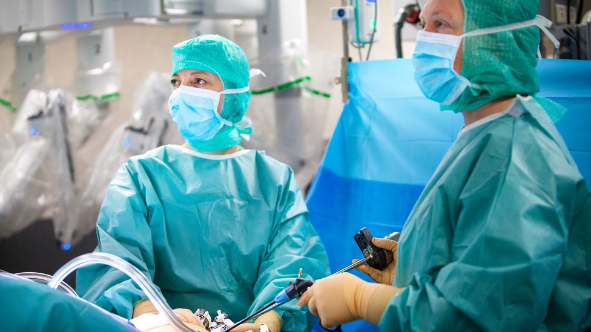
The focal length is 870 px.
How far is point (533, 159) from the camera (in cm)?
167.9
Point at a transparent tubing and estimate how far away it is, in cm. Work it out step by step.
Location: (126, 270)
Edges: (72, 259), (192, 331)
Size in the image = √((192 − 72)² + (331 − 259)²) = 140 px
Real size ≈ 29.6 cm
Depth = focal length × real size ÷ size in the image = 870 × 29.6 ÷ 140 = 183.9 cm
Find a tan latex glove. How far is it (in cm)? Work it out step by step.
Location: (347, 299)
Edges: (297, 302), (401, 289)
Size in the image = √((401 − 297)² + (302 − 289)²) = 105 px
Real size ≈ 21.8 cm
Depth = focal length × real size ÷ size in the image = 870 × 21.8 ÷ 105 = 180.6 cm
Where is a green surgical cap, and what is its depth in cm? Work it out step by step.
Location: (227, 73)
Edges: (206, 34), (235, 144)
Size in the image = √((235 − 206)² + (144 − 34)²) = 114 px
Real size ≈ 31.0 cm
Depth = focal length × real size ÷ size in the image = 870 × 31.0 ÷ 114 = 236.6 cm
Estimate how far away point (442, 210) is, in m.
1.738
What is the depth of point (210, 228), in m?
2.291
